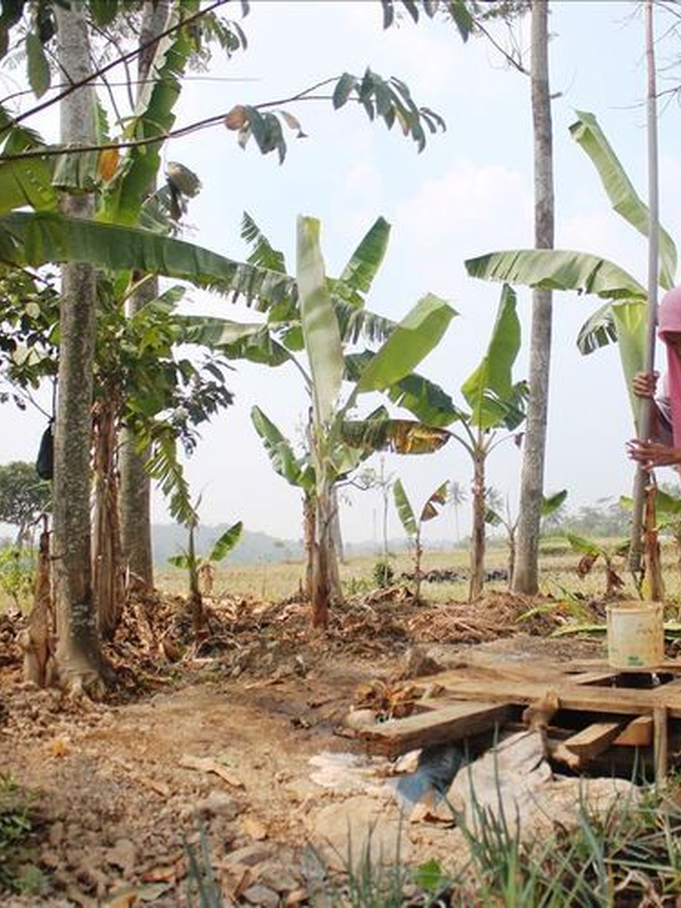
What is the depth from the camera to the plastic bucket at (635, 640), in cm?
438.3
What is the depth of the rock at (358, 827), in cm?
357.2
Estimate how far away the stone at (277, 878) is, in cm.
317.8
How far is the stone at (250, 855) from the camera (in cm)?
334.6
